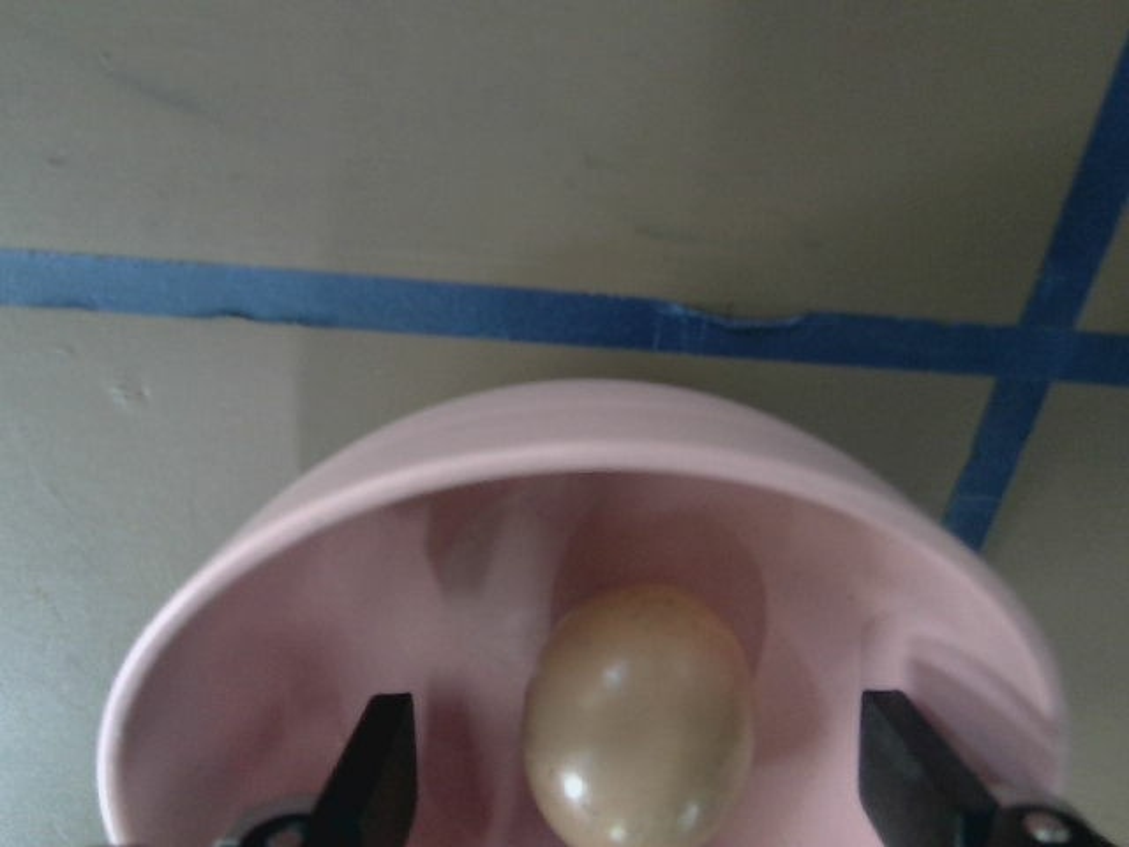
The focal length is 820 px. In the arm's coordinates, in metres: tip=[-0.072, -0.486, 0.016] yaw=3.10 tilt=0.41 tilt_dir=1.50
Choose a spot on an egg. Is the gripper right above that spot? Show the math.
Egg: pixel (637, 727)
Where the gripper would land: (632, 719)
Offset right in the image: about -0.001 m
Offset up in the image: about 0.018 m
Image right, in the arm's axes = (cos(yaw), sin(yaw)) = (cos(3.10), sin(3.10)) = (-0.999, 0.042)
Image up, in the arm's axes = (-sin(yaw), cos(yaw)) = (-0.042, -0.999)
Move = offset right * image right + offset up * image up = -0.001 * (-0.999, 0.042) + 0.018 * (-0.042, -0.999) = (0.000, -0.018) m
New position = tip + move = (-0.072, -0.486) + (0.000, -0.018) = (-0.072, -0.504) m
Length of the move = sqrt(0.000^2 + (-0.018)^2) = 0.018 m
Lined up (within 0.02 m)? 0.018 < 0.02, so yes
